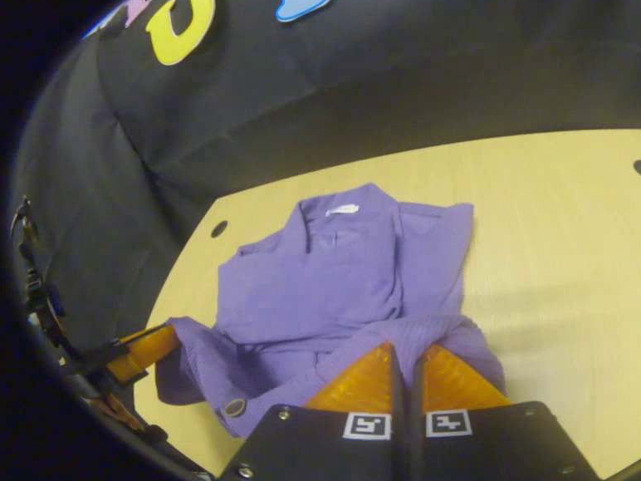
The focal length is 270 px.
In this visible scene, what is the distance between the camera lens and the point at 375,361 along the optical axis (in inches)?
4.48

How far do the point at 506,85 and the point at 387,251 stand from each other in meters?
0.36

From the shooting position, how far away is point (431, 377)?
92 millimetres

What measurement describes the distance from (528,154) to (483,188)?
0.397ft

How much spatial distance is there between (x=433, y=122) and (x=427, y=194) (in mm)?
163

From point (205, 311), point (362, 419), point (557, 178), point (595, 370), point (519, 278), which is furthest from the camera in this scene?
point (205, 311)

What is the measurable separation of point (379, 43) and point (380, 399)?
45.9 cm

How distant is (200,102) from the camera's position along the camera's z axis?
52.2 cm

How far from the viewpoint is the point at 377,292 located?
258 millimetres

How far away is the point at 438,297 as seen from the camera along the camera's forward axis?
23.2 centimetres

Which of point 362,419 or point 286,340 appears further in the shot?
point 286,340

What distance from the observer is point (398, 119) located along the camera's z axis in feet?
1.34

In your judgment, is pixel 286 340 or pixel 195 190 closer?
pixel 286 340

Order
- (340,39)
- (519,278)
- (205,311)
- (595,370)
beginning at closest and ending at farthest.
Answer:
(595,370) → (519,278) → (340,39) → (205,311)

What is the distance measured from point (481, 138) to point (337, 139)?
0.912 feet

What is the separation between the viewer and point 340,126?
0.46 metres

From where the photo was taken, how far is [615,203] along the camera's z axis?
0.562 ft

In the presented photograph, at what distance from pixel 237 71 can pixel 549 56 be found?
0.56m

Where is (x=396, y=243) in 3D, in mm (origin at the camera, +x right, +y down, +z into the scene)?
(91, 5, 310)

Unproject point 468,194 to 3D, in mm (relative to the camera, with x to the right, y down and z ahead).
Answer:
(202, -73, 321)

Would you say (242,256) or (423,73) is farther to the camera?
(242,256)

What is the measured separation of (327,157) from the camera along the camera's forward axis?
0.54m

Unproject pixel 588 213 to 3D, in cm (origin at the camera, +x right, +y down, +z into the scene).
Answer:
(31.0, -3.3, 19.4)
